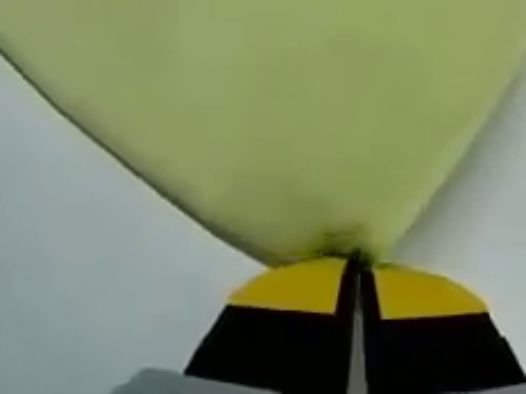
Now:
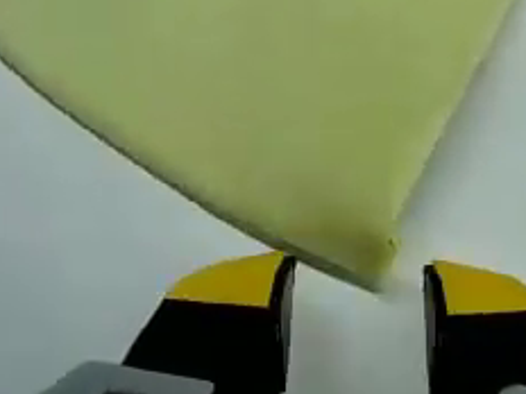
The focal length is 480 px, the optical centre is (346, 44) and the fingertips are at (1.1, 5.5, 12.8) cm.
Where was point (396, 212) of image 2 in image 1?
[399, 233]
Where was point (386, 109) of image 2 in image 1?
[402, 128]
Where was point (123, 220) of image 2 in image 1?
[122, 232]
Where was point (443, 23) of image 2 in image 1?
[468, 45]
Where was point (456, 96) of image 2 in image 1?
[480, 119]
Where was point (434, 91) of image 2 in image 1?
[456, 114]
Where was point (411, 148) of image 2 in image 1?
[427, 169]
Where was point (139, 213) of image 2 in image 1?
[138, 226]
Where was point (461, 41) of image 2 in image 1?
[487, 66]
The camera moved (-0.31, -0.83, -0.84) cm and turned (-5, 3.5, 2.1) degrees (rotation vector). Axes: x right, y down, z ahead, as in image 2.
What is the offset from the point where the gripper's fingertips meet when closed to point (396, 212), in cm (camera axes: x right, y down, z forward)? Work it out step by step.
In image 1: (399, 233)
Lens distortion: too large to triangulate
Estimated depth ≈ 14.0 cm
Right of the camera ≈ 1.5 cm
Down from the camera ≈ 5.2 cm
From the fingertips = (right, down, depth) − fingertips = (1.5, 5.2, 14.0) − (1.1, 5.5, 12.8) = (0.4, -0.3, 1.2) cm
Between the fingers? maybe
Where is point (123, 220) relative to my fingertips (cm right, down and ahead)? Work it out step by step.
In image 1: (122, 232)
Lens distortion: noticeable, but triangulation still works here
With the camera's turn undone = (122, 232) rotated by (5, -3.5, -2.1) degrees = (99, 199)
Disparity in x = 99 − 123 = -24 px
Pixels from centre = 99 − 346 = -247 px
Depth = (focal length × move right − pixels from centre × move ahead) / disparity = (480 × (-0.31) − (-247) × (-0.84)) / (-24) = (-148.8 − 207.48) / (-24) = -356.28 / (-24) = 14.8 cm
Right of the camera ≈ -7.9 cm
Down from the camera ≈ 6.2 cm
From the fingertips = (right, down, depth) − fingertips = (-7.9, 6.2, 14.8) − (1.1, 5.5, 12.8) = (-9.0, 0.7, 2.0) cm
Between the fingers? no
